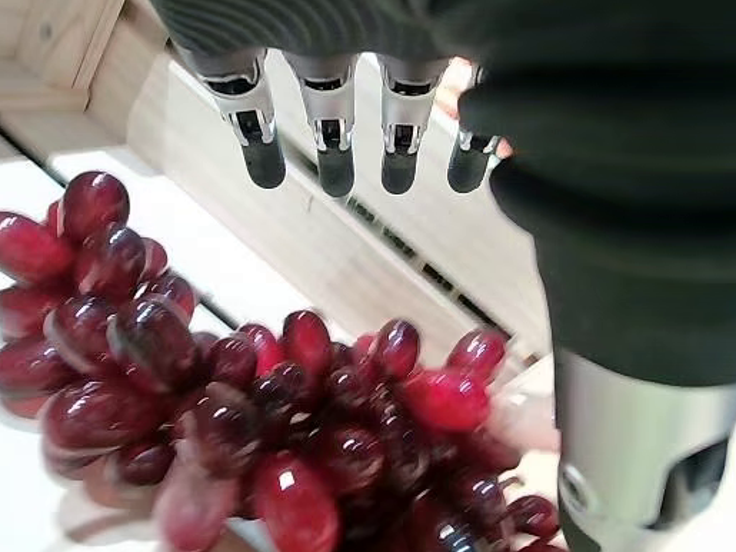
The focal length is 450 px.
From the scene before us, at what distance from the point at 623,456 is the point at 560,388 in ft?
0.041

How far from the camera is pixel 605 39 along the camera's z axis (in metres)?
0.043

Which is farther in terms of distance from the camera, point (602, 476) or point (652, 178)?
point (602, 476)

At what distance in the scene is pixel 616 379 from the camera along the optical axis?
61 mm

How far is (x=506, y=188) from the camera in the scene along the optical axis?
0.205 feet

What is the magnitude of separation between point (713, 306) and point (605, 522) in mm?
44

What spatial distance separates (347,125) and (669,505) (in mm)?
146

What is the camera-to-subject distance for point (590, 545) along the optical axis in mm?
80

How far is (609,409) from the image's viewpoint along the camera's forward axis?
65mm

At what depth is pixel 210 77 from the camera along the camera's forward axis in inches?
4.33

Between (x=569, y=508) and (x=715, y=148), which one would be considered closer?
(x=715, y=148)

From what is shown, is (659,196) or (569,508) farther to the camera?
(569,508)

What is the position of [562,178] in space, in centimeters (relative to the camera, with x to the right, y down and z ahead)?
(2.4, -1.2, 5.5)

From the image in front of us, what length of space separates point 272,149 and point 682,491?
0.468ft

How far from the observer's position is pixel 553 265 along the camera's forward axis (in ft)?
0.197

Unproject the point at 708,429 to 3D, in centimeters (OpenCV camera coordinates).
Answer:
(4.7, 2.1, 6.1)

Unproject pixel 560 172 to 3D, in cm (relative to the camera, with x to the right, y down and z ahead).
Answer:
(2.3, -1.2, 5.4)

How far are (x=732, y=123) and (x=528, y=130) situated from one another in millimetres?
19

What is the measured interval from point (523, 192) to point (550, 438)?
11.3 cm

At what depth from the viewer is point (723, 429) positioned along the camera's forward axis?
6.2cm

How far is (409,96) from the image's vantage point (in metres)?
0.151
